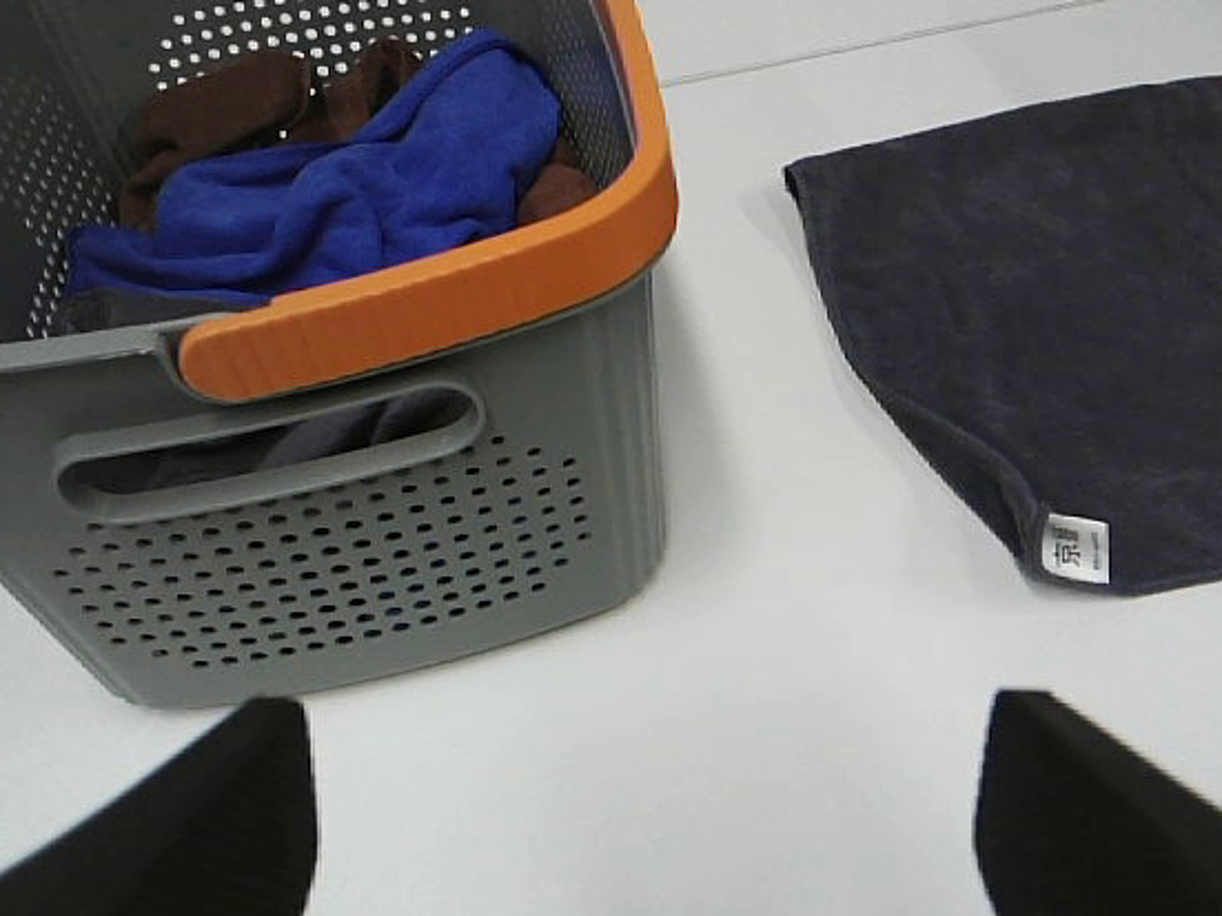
To pick up the tag, how wide is it across? Measure in cm. Just the number.
2.6
Quick one: depth of the dark grey towel at 1094,298? Measure in cm. Just the number.
53.9
How far is the tag from where the picture was taken? Measure in cm. Just the number.
42.7
